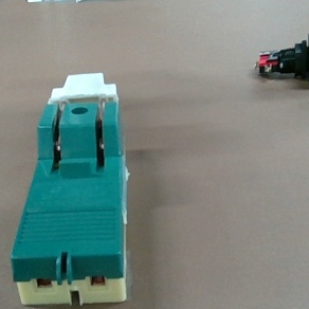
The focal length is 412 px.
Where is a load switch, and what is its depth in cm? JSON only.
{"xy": [73, 206], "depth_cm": 17.8}
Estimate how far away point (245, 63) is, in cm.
40.7
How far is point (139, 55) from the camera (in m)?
0.439
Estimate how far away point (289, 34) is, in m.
0.486
